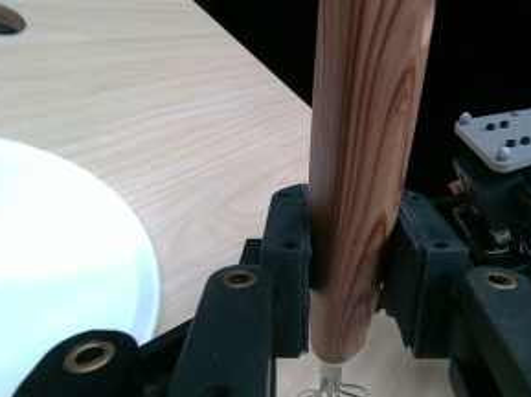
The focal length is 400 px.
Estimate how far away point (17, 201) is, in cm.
23.6
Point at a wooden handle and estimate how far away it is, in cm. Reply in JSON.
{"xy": [372, 32], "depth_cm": 6.7}
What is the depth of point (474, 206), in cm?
22.0
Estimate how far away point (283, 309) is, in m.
0.084
